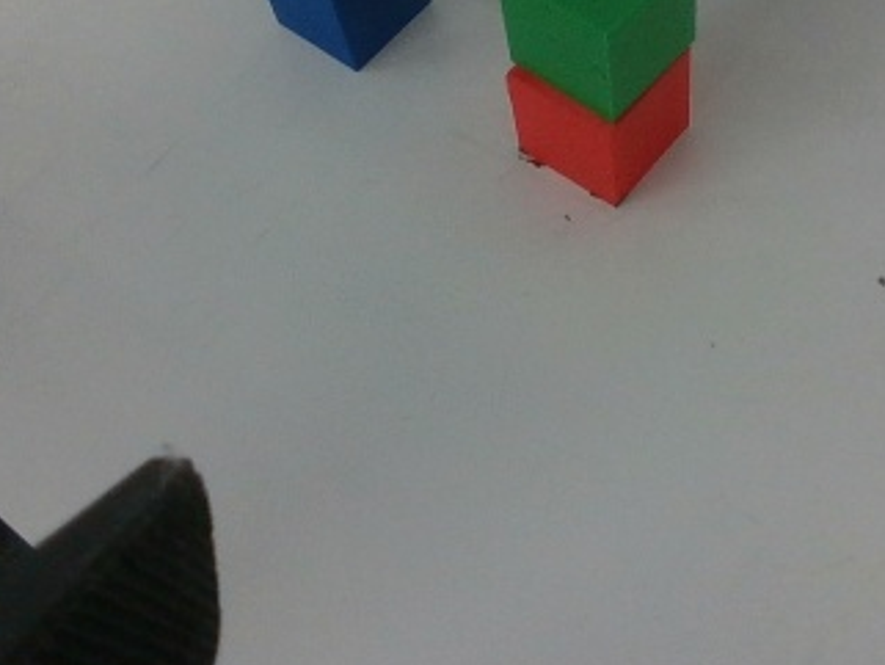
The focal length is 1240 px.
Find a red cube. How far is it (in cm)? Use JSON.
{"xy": [596, 153], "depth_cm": 46.3}
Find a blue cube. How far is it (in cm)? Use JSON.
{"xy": [340, 4], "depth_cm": 50.1}
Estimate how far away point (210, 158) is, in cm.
51.2
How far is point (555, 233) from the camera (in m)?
0.479
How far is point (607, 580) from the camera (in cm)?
40.6
